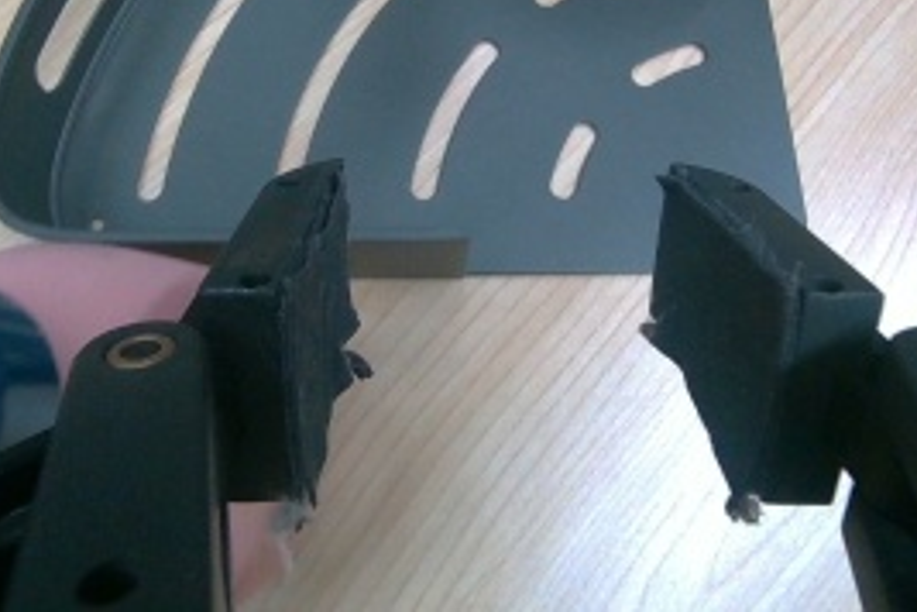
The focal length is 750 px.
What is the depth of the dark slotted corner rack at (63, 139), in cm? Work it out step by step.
Physical size ~ 22.2 cm
Edges: (12, 30), (771, 30)
Size in pixels = 771 - 12 = 759 px
Depth = focal length * physical size / size in pixels = 750 * 22.2 / 759 = 21.9 cm
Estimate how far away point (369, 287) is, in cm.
21.2
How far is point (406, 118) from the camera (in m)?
0.229
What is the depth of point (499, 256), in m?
0.214
